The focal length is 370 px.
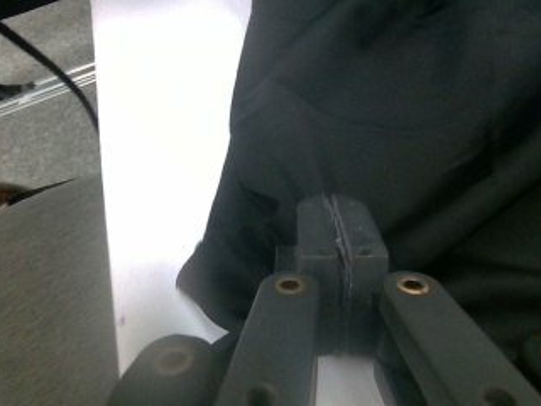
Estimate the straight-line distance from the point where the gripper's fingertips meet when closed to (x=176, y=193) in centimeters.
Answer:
5.8

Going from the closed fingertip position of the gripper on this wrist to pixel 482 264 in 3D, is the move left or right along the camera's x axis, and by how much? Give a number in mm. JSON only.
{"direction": "right", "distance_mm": 39}

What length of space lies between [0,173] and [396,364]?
129.6 cm

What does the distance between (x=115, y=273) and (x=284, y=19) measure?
4.88 inches

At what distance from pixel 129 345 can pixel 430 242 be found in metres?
0.10

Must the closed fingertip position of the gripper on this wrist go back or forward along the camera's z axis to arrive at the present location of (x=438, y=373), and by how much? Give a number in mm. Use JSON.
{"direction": "back", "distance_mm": 63}

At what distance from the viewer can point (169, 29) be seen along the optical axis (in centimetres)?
17.8

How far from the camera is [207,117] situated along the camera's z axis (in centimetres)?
15.1

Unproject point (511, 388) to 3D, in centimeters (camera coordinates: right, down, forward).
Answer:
(3.1, 2.4, 4.6)

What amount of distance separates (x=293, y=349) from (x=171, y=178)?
0.330ft

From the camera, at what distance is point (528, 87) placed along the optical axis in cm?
11.0

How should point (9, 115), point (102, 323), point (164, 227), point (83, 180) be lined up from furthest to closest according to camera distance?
1. point (9, 115)
2. point (83, 180)
3. point (102, 323)
4. point (164, 227)

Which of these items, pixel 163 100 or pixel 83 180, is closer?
pixel 163 100

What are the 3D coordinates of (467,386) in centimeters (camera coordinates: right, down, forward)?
(2.6, 2.4, 4.6)

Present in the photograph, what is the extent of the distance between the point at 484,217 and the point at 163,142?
0.384 ft

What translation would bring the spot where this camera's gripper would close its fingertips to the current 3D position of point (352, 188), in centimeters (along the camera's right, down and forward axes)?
(0.8, -1.1, -0.2)

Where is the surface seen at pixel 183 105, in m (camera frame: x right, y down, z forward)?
(-0.036, -0.041, 0.156)

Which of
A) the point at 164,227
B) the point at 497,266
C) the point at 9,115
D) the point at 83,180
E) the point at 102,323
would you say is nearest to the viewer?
the point at 497,266

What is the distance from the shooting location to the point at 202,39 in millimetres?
172

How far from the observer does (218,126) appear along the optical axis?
14.7cm

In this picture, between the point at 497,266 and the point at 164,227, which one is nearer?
the point at 497,266

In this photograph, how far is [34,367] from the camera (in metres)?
0.23

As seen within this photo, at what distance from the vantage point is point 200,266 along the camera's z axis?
10.9cm

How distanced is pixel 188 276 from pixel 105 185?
5.5 centimetres

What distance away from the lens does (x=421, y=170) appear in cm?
10.5

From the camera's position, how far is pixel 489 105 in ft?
0.37
